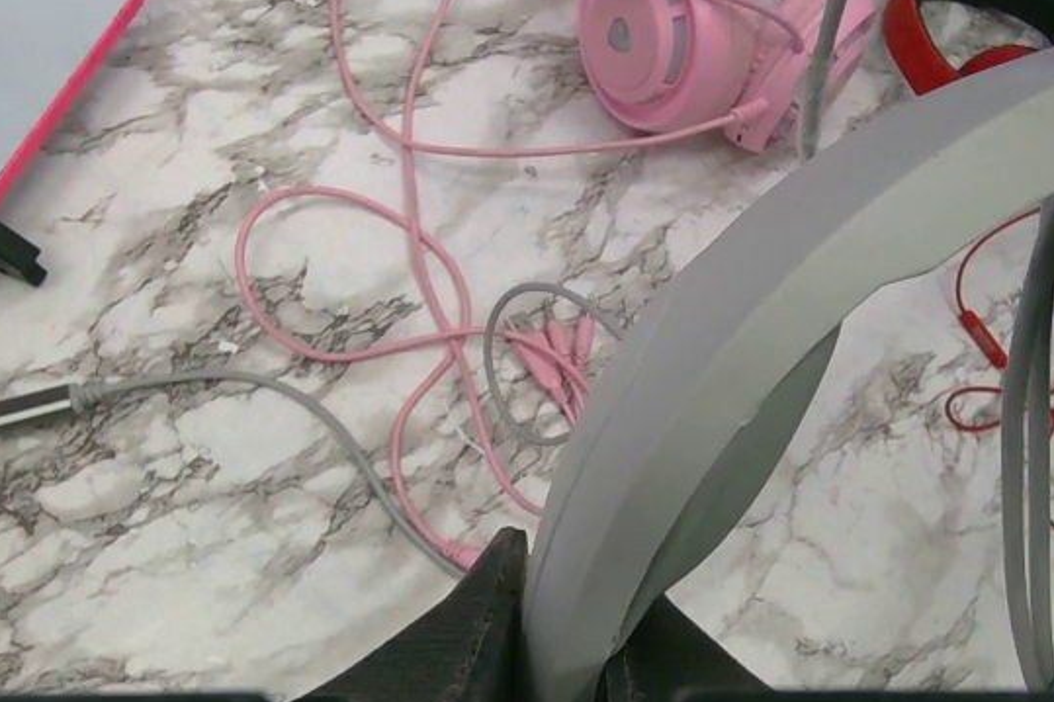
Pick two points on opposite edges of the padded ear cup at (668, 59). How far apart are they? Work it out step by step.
Actual size ≈ 9.4 cm
Opposite edges: (579, 41), (746, 76)
Apparent size = √((746 - 579)² + (76 - 41)²) = 171 px
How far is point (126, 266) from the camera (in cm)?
38.5
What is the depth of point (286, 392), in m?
0.389
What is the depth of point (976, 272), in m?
0.549
